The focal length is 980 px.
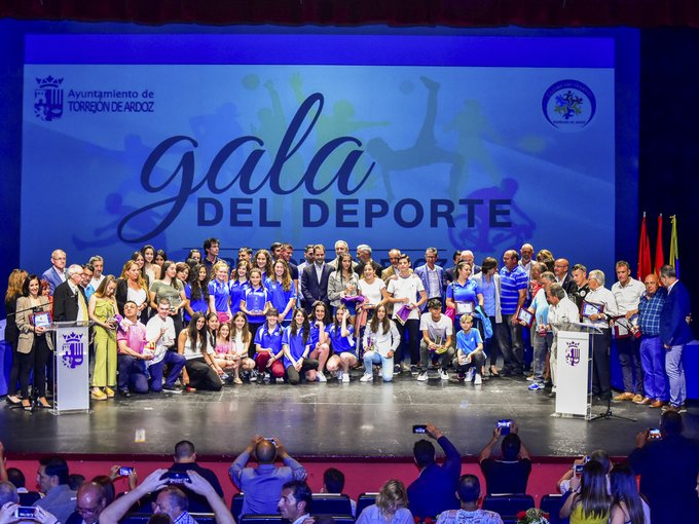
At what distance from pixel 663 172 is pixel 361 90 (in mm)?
4178

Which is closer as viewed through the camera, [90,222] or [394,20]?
[394,20]

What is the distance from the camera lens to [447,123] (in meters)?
13.6

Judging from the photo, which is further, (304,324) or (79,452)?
(304,324)

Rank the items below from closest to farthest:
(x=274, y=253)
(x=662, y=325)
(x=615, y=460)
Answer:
(x=615, y=460) → (x=662, y=325) → (x=274, y=253)

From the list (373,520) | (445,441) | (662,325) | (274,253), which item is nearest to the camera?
(373,520)

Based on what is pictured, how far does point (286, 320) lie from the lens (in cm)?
1155

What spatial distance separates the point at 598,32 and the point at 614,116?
1.22m

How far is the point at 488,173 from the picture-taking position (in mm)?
13570

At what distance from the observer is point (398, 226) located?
44.6 feet

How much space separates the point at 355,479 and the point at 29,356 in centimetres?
389

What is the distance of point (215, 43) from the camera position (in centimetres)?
1363

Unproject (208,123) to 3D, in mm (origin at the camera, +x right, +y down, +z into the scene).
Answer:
(-1965, -1922, 13594)

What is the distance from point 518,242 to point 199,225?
4423 millimetres

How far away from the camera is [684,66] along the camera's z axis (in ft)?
40.1

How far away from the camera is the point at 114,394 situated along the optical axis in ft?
34.3

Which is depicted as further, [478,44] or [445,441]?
[478,44]

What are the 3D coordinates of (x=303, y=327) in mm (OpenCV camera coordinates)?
(-529, 755, 11312)

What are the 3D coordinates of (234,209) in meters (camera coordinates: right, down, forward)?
(-1.59, -0.74, 13.59)

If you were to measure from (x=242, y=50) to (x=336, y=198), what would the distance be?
2.45 metres

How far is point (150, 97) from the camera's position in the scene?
1355 centimetres

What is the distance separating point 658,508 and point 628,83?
9.15 meters

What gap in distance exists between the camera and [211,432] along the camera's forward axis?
8.56 m
